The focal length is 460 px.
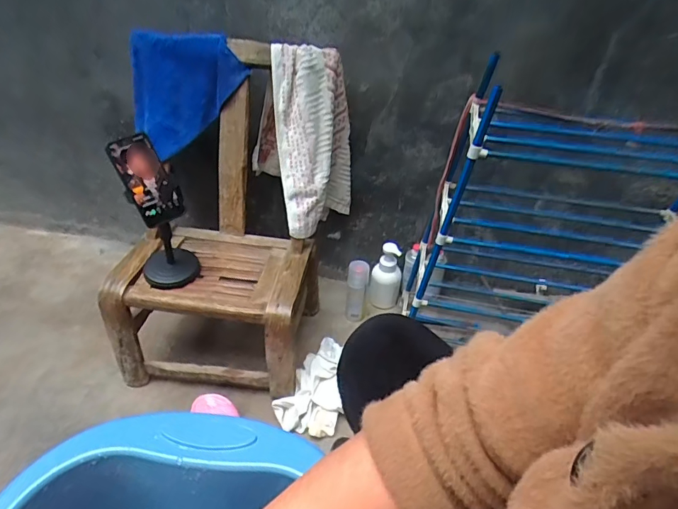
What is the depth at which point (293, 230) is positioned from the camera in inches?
38.44

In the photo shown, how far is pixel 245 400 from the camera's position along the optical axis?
40.34 inches

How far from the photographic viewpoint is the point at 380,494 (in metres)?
0.320

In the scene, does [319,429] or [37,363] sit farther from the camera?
[37,363]

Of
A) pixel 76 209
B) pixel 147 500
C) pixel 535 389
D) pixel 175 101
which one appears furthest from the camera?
pixel 76 209

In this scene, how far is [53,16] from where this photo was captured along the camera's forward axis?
1.001 meters

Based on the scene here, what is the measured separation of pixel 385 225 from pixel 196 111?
0.553m

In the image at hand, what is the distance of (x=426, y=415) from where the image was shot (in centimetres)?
32.2

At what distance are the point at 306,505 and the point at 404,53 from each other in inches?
34.10

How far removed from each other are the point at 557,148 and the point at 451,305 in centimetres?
52.3

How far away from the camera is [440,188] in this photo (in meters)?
1.033

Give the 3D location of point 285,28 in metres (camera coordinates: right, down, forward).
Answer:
(-0.111, -0.465, 0.935)

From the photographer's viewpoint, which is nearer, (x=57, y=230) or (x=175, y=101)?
(x=175, y=101)

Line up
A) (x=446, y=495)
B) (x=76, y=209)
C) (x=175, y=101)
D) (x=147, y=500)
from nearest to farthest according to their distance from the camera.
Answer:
(x=446, y=495), (x=147, y=500), (x=175, y=101), (x=76, y=209)

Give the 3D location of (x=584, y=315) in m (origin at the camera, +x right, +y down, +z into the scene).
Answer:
(0.141, 0.035, 0.262)

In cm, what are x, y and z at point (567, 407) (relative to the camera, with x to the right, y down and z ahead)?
(12.3, 8.2, 24.5)

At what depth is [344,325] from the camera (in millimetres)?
1243

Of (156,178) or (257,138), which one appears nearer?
(156,178)

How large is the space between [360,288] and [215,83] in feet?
1.904

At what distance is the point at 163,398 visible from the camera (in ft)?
3.361

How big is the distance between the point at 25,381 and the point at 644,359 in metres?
1.239

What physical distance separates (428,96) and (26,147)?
1.088 metres

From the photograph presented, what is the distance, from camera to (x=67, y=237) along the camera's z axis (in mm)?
1477
